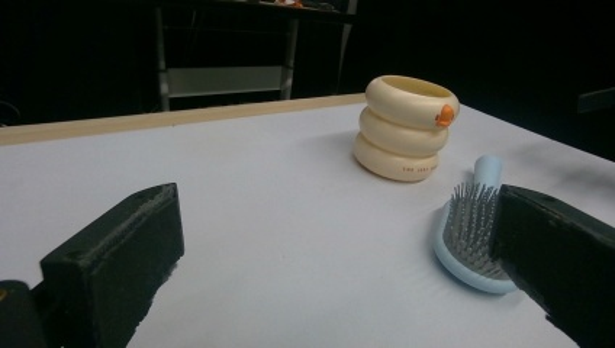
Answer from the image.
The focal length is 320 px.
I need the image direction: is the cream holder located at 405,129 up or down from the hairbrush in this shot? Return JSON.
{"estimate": "up"}
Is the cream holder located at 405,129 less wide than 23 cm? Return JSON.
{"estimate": true}
